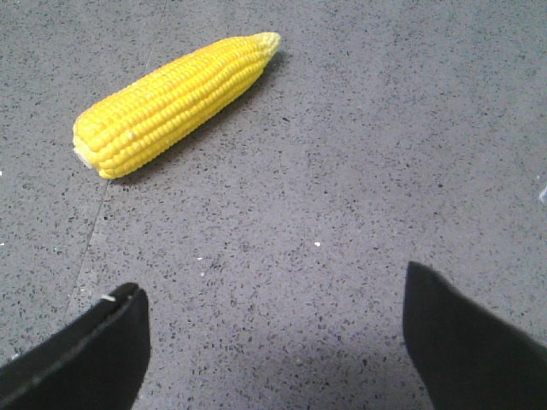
**For alignment with the corn at (130, 127), how should the TCP move sideways and vertically in the tool frame?
Options: left by 0.095 m / up by 0.016 m | right by 0.095 m / up by 0.016 m**
left by 0.095 m / up by 0.016 m

**how far do I still have to push forward to be even with the corn at (130, 127)
Options: 0.171 m | 0.051 m | 0.093 m**
0.171 m

